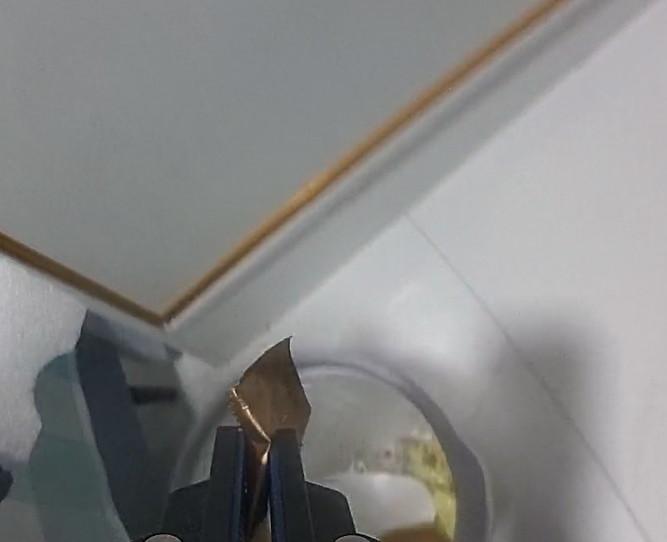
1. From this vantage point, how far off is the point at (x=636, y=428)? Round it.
approx. 39 cm
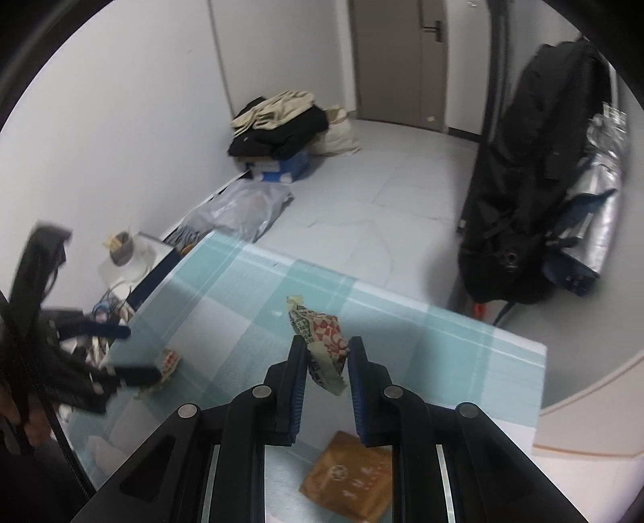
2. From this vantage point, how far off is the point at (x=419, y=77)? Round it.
approx. 147 cm
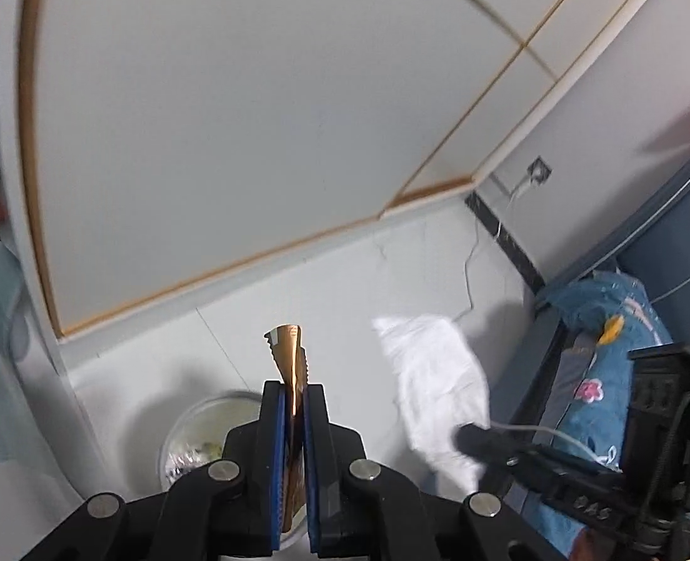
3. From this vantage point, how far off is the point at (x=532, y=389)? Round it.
approx. 74 cm
